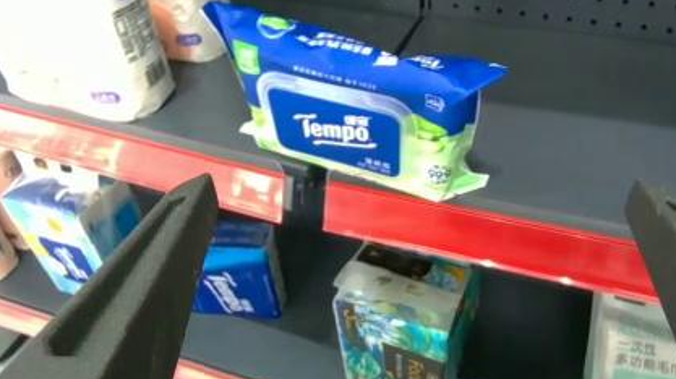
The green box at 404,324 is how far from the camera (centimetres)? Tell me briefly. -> About 59.0 centimetres from the camera.
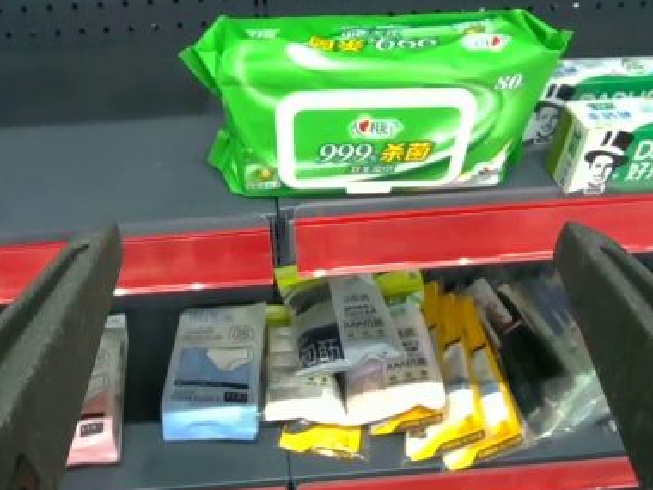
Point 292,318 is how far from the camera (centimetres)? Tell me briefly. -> About 71.2 centimetres from the camera.
